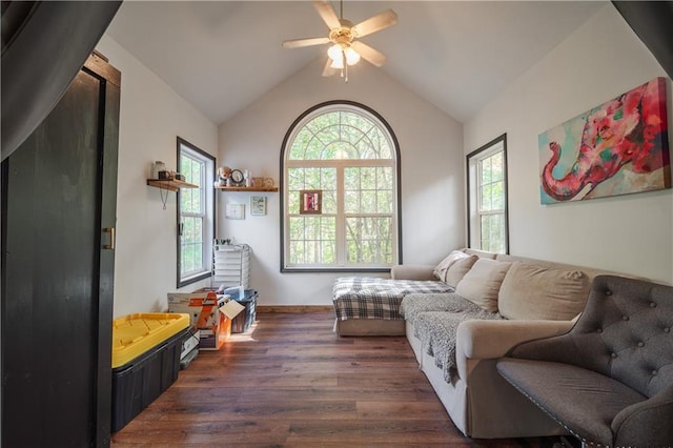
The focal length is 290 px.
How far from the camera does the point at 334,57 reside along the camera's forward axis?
233cm

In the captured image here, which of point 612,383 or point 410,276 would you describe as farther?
point 410,276

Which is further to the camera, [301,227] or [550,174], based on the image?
[301,227]

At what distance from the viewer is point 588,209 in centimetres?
193

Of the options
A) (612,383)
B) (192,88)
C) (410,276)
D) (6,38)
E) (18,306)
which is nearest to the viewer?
(6,38)

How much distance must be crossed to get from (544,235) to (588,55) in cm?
131

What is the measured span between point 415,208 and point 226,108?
2816mm

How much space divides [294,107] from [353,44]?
5.71 ft

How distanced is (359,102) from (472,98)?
4.68 ft

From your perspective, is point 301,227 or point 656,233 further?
point 301,227

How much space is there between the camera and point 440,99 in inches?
146

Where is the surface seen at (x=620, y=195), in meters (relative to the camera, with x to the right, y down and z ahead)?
(1.67, -0.17, 1.69)

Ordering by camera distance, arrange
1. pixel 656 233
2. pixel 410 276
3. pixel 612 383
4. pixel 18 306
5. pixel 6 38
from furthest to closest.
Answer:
pixel 410 276
pixel 656 233
pixel 612 383
pixel 18 306
pixel 6 38

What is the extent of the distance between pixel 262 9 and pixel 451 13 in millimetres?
1666

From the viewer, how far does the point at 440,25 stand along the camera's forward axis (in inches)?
103

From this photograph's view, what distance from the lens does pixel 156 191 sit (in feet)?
8.59

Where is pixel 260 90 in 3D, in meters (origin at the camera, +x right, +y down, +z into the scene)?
(-1.01, -1.76, 3.79)

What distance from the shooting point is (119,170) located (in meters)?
2.16

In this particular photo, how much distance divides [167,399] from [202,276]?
1.64 m

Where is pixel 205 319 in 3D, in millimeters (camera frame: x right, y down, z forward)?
(-1221, 888, 2678)

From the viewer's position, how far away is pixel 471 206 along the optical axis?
3.79 meters

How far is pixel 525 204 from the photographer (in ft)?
8.70

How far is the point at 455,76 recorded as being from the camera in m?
3.13
